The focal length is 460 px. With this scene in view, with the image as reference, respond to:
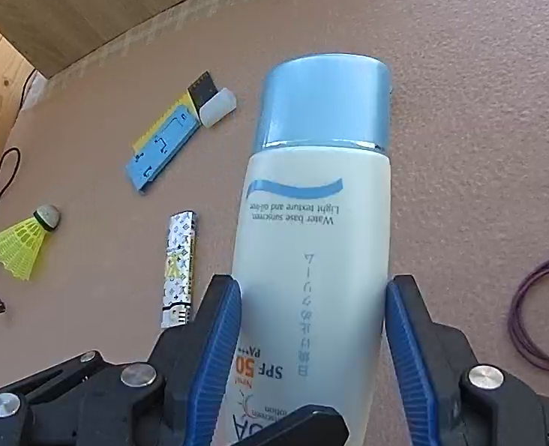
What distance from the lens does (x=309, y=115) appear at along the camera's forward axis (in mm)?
124

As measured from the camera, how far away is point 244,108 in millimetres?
336

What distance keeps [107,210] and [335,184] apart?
0.327m

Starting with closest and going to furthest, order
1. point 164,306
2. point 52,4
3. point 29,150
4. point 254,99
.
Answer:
point 164,306, point 254,99, point 52,4, point 29,150

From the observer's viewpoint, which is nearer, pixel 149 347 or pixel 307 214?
pixel 307 214

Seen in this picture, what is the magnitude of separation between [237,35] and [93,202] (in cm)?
20.6

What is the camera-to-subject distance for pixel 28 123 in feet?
2.060

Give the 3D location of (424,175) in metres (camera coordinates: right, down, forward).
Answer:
(0.079, -0.024, 0.234)

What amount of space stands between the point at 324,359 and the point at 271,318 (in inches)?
0.70

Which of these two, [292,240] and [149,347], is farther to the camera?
[149,347]

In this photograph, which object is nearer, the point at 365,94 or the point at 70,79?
the point at 365,94

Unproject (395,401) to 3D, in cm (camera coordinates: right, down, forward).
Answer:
(5.6, 8.7, 20.5)

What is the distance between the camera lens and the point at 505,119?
8.48 inches

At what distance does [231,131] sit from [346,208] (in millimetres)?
231

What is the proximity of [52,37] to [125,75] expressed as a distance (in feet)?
0.631

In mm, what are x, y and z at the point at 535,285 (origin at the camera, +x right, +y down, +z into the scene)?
(116, 31, 183)

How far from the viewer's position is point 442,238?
218 mm

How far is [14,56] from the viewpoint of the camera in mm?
674

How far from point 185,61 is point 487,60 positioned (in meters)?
0.282

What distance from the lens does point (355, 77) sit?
12.4 cm

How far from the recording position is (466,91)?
0.234 meters

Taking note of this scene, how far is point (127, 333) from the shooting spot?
1.084 feet

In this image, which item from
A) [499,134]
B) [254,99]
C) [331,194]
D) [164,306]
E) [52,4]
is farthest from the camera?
[52,4]
